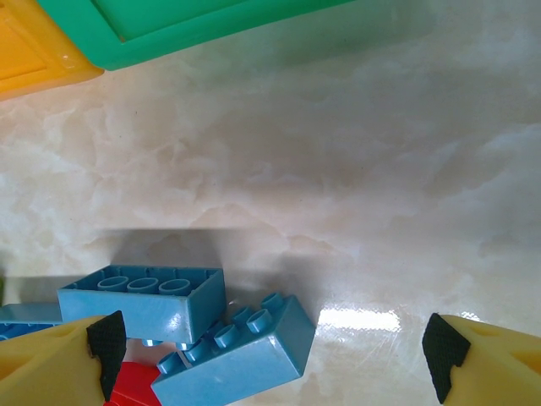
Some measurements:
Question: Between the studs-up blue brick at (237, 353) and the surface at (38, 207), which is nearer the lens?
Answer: the studs-up blue brick at (237, 353)

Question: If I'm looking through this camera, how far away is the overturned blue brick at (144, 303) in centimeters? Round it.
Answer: 13 cm

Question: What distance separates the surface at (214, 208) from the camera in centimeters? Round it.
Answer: 15 cm

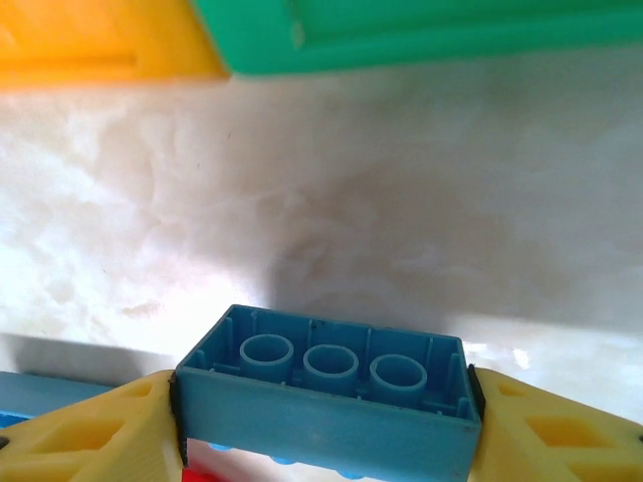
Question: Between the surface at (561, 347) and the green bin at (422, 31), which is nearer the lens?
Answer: the green bin at (422, 31)

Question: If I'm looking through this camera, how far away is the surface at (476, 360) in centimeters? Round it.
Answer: 12 cm

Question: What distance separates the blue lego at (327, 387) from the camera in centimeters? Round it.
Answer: 8 cm

